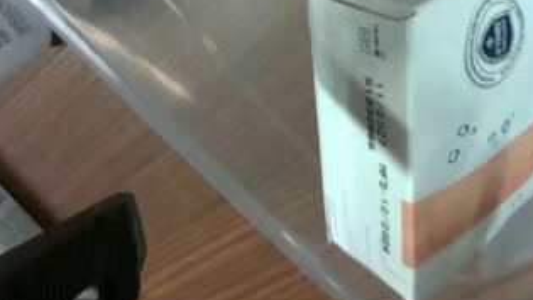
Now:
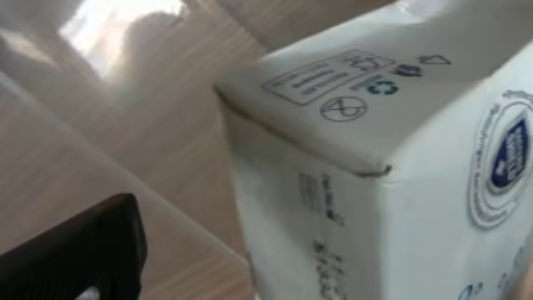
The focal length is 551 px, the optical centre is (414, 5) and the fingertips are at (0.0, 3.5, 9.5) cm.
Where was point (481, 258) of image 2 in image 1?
[475, 107]
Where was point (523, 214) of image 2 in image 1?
[510, 92]
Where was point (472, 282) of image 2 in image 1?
[468, 123]
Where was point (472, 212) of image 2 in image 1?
[468, 66]
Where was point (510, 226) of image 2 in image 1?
[498, 94]
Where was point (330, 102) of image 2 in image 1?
out of view
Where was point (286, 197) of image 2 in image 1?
[350, 47]
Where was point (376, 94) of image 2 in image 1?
out of view
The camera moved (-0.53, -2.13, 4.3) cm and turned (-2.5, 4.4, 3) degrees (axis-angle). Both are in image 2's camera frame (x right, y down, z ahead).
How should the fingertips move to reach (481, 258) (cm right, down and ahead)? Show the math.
In image 1: (475, 107)
Lens distortion: small
With the camera's turn undone = (475, 107) rotated by (2.5, -4.4, -3) degrees = (437, 80)
Disparity in y = 80 − 258 = -178 px
Pixels from centre = 80 − 5 = 75 px
Depth = (focal length × move down − pixels from centre × move ahead) / disparity = (551 × (-2.13) − 75 × 4.3) / (-178) = (-1173.63 − 322.5) / (-178) = -1496.13 / (-178) = 8.4 cm
Right of the camera = (x − centre x) × depth / focal length = (481 − 414) × 8.4 / 551 = 1.0 cm
Down from the camera = (y − centre y) × depth / focal length = (258 − 5) × 8.4 / 551 = 3.9 cm
Offset = (right, down, depth) − fingertips = (1.0, 3.9, 8.4) − (0.0, 3.5, 9.5) = (1.0, 0.4, -1.1) cm
Between the fingers? yes
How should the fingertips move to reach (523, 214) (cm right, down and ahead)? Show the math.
In image 1: (510, 92)
Lens distortion: small
With the camera's turn undone = (510, 92) rotated by (2.5, -4.4, -3) degrees = (470, 63)
Disparity in y = 63 − 214 = -151 px
Pixels from centre = 63 − 5 = 58 px
Depth = (focal length × move down − pixels from centre × move ahead) / disparity = (551 × (-2.13) − 58 × 4.3) / (-151) = (-1173.63 − 249.4) / (-151) = -1423.03 / (-151) = 9.4 cm
Right of the camera = (x − centre x) × depth / focal length = (523 − 414) × 9.4 / 551 = 1.9 cm
Down from the camera = (y − centre y) × depth / focal length = (214 − 5) × 9.4 / 551 = 3.6 cm
Offset = (right, down, depth) − fingertips = (1.9, 3.6, 9.4) − (0.0, 3.5, 9.5) = (1.9, 0.1, -0.1) cm
Between the fingers? yes
